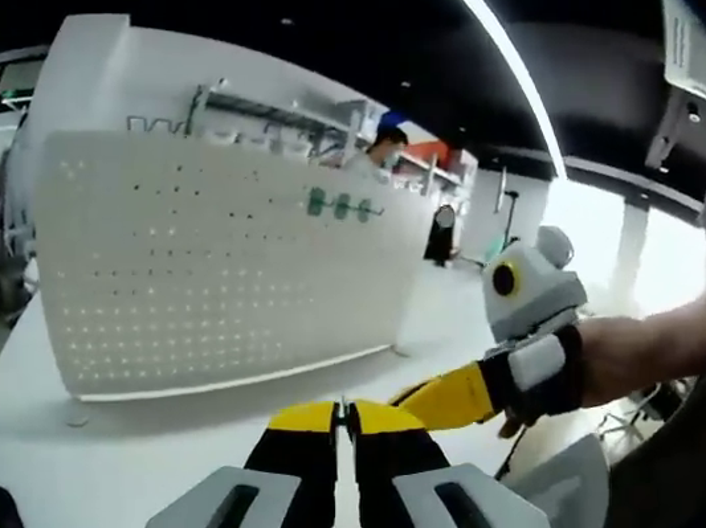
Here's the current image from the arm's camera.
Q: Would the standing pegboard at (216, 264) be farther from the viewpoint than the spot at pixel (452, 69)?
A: No
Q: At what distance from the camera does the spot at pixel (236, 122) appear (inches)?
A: Approximately 93.2 in
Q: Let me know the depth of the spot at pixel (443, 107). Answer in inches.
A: Approximately 132.2 in
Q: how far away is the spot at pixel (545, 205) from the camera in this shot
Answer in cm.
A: Approximately 436.5 cm
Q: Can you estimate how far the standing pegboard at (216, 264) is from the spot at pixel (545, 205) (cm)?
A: Approximately 567.2 cm
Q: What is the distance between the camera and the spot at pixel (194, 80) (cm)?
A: Approximately 196.0 cm
